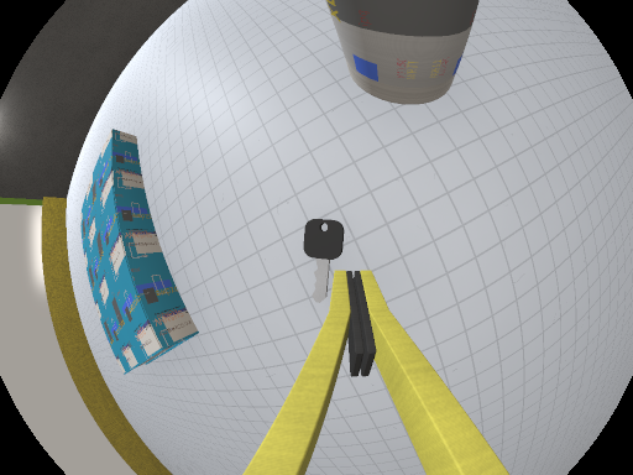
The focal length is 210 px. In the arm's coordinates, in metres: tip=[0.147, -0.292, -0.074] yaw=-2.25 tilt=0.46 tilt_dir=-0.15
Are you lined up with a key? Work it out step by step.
Key: pixel (323, 250)
Going straight down, the gripper lands at: (356, 277)
Offset right in the image ≈ -0.016 m
Offset up in the image ≈ 0.013 m
Image right, in the arm's axes = (cos(yaw), sin(yaw)) = (cos(-2.25), sin(-2.25)) = (-0.628, -0.778)
Image up, in the arm's axes = (-sin(yaw), cos(yaw)) = (0.778, -0.628)
Move = offset right * image right + offset up * image up = -0.016 * (-0.628, -0.778) + 0.013 * (0.778, -0.628) = (0.020, 0.004) m
Goal = tip + move = (0.147, -0.292) + (0.020, 0.004) = (0.167, -0.288) m
Distance to move = sqrt(0.020^2 + 0.004^2) = 0.02040 m
Lined up (within 0.02 m)? 0.02040 >= 0.02, so no
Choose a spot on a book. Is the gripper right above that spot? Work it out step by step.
Book: pixel (129, 261)
Going straight down, the gripper lands at: (356, 277)
Offset right in the image ≈ -0.147 m
Offset up in the image ≈ 0.001 m
Image right, in the arm's axes = (cos(yaw), sin(yaw)) = (cos(-2.25), sin(-2.25)) = (-0.628, -0.778)
Image up, in the arm's axes = (-sin(yaw), cos(yaw)) = (0.778, -0.628)
Move = offset right * image right + offset up * image up = -0.147 * (-0.628, -0.778) + 0.001 * (0.778, -0.628) = (0.093, 0.114) m
Goal = tip + move = (0.147, -0.292) + (0.093, 0.114) = (0.240, -0.178) m
Distance to move = sqrt(0.093^2 + 0.114^2) = 0.147 m
Lined up (within 0.02 m)? 0.147 >= 0.02, so no
